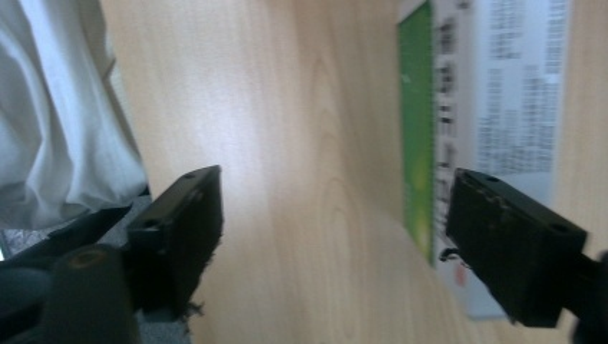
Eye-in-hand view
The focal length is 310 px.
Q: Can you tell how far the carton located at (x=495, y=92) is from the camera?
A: Estimated at 10.5 cm.
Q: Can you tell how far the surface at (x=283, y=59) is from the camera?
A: Estimated at 19.1 cm.
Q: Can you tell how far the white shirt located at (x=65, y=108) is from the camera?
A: Estimated at 22.2 cm.
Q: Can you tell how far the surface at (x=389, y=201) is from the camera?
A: Estimated at 21.1 cm.
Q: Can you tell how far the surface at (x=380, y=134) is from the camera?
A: Estimated at 20.0 cm.
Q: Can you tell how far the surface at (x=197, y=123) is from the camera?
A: Estimated at 20.2 cm.
